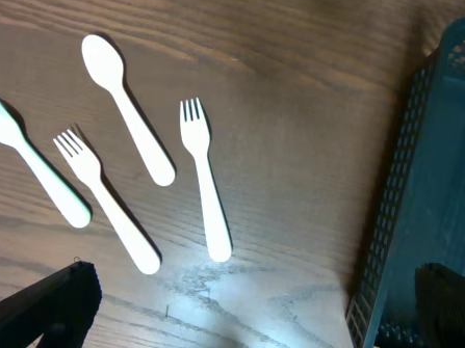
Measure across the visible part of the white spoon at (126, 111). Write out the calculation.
Actual size ≈ 16.1 cm
Endpoints: (90, 34), (162, 185)
Size in the image = √((162 - 90)² + (185 - 34)²) = 167 px
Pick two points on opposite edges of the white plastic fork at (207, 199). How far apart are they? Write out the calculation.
Actual size ≈ 16.0 cm
Endpoints: (188, 99), (220, 260)
Size in the image = √((220 - 188)² + (260 - 99)²) = 164 px
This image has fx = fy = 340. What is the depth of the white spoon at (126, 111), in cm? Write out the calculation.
Distance from the camera = focal length × actual size / size in the image = 340 × 16.1 / 167 = 32.8 cm
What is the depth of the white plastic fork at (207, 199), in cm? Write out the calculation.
Distance from the camera = focal length × actual size / size in the image = 340 × 16.0 / 164 = 33.2 cm
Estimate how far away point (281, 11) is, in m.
0.330
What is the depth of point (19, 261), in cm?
33.4
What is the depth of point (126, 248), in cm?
33.2
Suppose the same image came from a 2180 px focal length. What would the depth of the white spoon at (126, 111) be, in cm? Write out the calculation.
Distance from the camera = focal length × actual size / size in the image = 2180 × 16.1 / 167 = 210.2 cm
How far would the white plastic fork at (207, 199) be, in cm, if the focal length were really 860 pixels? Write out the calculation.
Distance from the camera = focal length × actual size / size in the image = 860 × 16.0 / 164 = 83.9 cm
